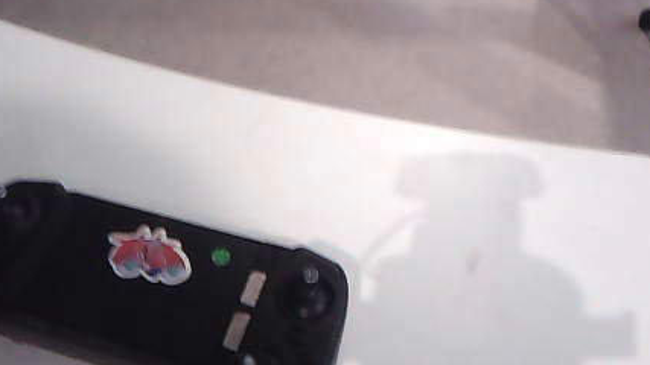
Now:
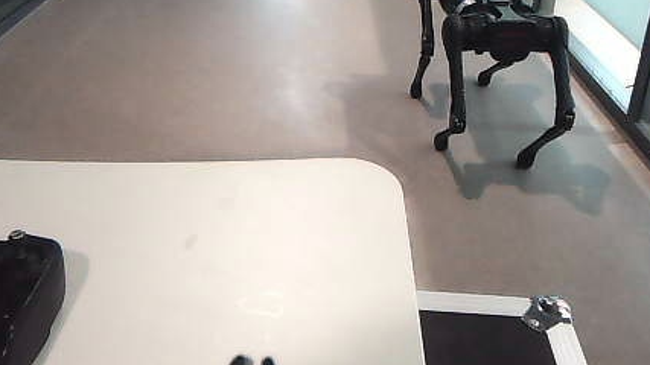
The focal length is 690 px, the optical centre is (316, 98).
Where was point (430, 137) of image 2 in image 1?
[634, 12]
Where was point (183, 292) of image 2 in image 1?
[475, 344]
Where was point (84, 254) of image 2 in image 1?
[352, 257]
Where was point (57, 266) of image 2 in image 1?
[343, 302]
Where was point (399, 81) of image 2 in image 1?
out of view
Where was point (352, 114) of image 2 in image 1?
out of view
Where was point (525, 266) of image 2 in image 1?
out of view
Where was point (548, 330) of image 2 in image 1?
out of view
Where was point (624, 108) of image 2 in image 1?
out of view
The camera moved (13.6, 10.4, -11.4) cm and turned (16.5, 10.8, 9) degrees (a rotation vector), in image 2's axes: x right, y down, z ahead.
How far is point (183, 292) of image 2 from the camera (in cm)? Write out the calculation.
In image 1: (475, 344)
Lens distortion: small
Corrected for the turn = (475, 344) rotated by (-16.5, -10.8, -9) degrees = (413, 564)
Parallax in y = 564 - 292 = 272 px
Pixels from centre = 564 - 98 = 466 px
Depth = (focal length * move down - pixels from centre * move ahead) / parallax = (690 * 10.4 - 466 * (-11.4)) / 272 = (7176 - (-5312.4)) / 272 = 12488.4 / 272 = 45.9 cm
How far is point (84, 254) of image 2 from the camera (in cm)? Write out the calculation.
In image 1: (352, 257)
Lens distortion: small
Corrected for the turn = (352, 257) rotated by (-16.5, -10.8, -9) degrees = (262, 491)
Parallax in y = 491 - 254 = 237 px
Pixels from centre = 491 - 98 = 393 px
Depth = (focal length * move down - pixels from centre * move ahead) / parallax = (690 * 10.4 - 393 * (-11.4)) / 237 = (7176 - (-4480.2)) / 237 = 11656.2 / 237 = 49.2 cm
